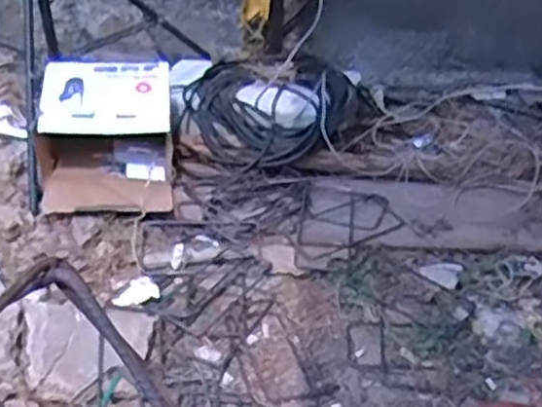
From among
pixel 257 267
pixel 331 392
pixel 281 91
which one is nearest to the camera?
pixel 331 392

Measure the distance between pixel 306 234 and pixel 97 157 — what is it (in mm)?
383

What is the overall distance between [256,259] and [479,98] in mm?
651

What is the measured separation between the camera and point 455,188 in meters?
1.369

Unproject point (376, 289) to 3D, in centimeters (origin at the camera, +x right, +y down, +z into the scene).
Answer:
(16.2, 13.3, 119.2)

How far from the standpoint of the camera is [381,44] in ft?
5.229

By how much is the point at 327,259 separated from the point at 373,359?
21.1 cm

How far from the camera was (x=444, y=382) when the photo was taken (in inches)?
41.23

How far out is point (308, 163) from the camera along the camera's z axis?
4.470ft

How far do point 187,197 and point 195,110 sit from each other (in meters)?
0.219

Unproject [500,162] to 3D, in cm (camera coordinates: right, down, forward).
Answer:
(41.8, -7.5, 141.2)

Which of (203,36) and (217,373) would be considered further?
(203,36)

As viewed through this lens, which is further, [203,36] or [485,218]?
[203,36]

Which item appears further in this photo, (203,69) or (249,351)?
(203,69)

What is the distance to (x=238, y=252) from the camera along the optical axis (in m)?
1.243

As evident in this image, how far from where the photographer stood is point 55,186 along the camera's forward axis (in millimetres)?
1292

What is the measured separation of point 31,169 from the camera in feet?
4.217

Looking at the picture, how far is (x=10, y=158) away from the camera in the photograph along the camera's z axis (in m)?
1.362

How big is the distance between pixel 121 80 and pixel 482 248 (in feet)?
2.196

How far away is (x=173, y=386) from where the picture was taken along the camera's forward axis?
1.032 m

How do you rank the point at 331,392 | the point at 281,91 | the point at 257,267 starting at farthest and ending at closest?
1. the point at 281,91
2. the point at 257,267
3. the point at 331,392

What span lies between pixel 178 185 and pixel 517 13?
75.7cm

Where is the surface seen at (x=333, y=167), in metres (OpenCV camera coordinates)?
(0.108, -0.062, 1.348)
